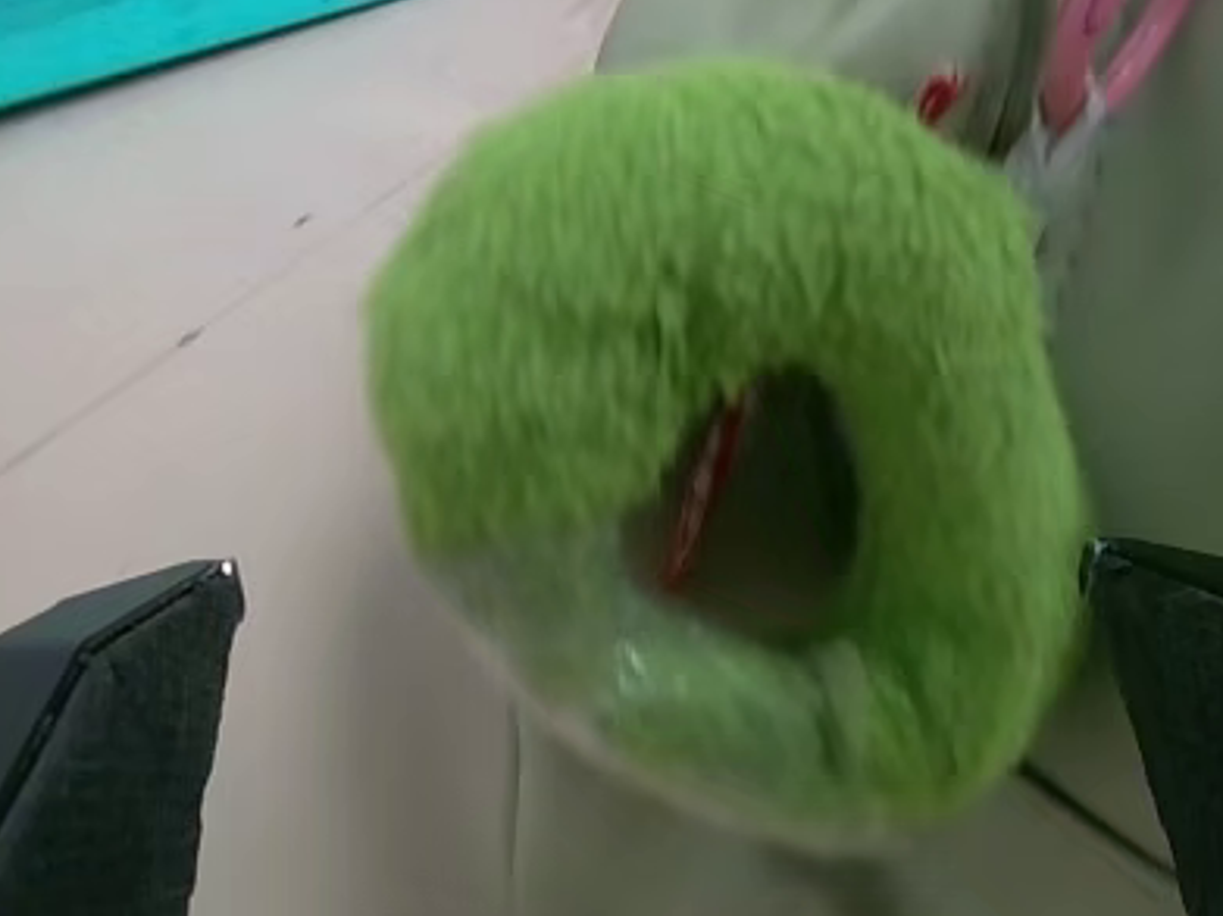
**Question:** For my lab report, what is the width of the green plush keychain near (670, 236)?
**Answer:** roughly 51 millimeters

